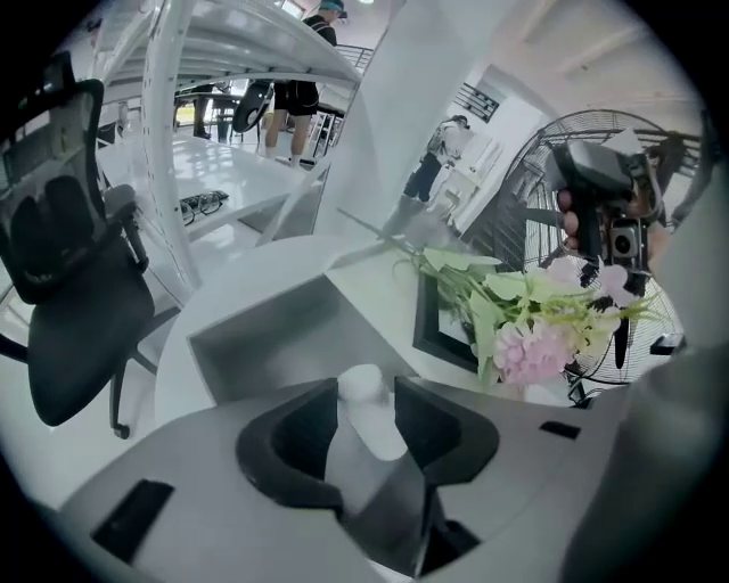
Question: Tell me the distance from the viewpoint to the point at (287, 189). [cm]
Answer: approximately 50.0 cm

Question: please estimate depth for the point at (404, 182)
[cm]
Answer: approximately 43.5 cm

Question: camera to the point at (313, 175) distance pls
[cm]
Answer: approximately 50.3 cm

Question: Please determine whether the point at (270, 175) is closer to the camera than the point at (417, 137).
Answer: no

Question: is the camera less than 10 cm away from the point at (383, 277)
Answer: no

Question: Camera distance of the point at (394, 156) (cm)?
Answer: approximately 39.5 cm

